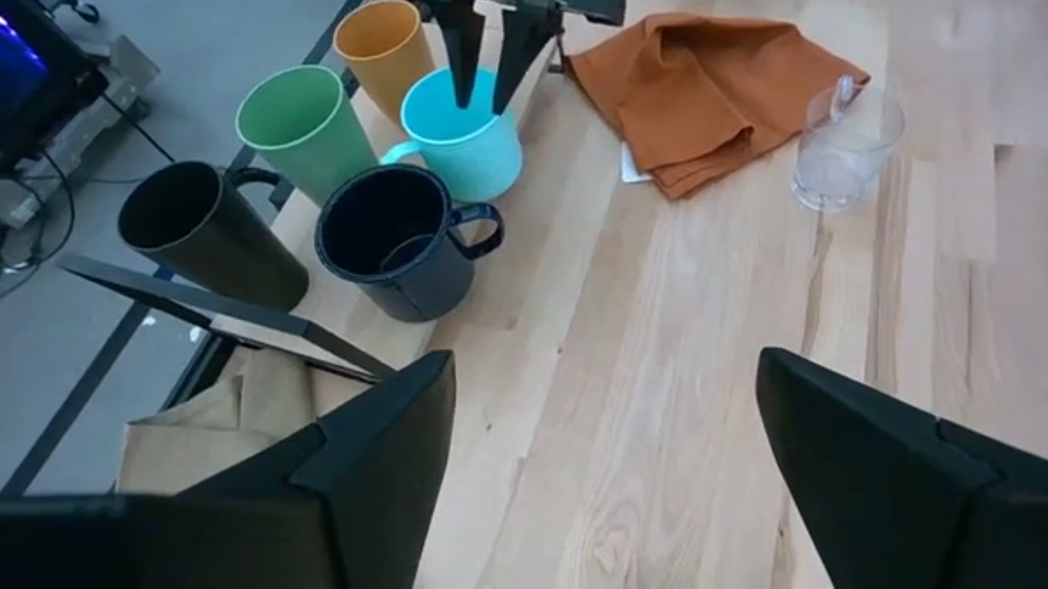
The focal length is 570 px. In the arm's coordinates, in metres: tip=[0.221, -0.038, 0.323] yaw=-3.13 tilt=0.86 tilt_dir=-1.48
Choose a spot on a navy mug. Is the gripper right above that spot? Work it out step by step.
Navy mug: pixel (399, 243)
Spot straight below the gripper: (620, 537)
Error right in the picture ~ -0.175 m
Error up in the picture ~ 0.225 m
Picture right, in the arm's axes = (cos(yaw), sin(yaw)) = (cos(-3.13), sin(-3.13)) = (-1.000, -0.012)
Picture up, in the arm's axes = (-sin(yaw), cos(yaw)) = (0.012, -1.000)
Move = error right * picture right + error up * picture up = -0.175 * (-1.000, -0.012) + 0.225 * (0.012, -1.000) = (0.178, -0.223) m
New position = tip + move = (0.221, -0.038) + (0.178, -0.223) = (0.399, -0.261) m
Length of the move = sqrt(0.178**2 + (-0.223)**2) = 0.285 m
Lined up (within 0.02 m)? 0.285 >= 0.02, so no
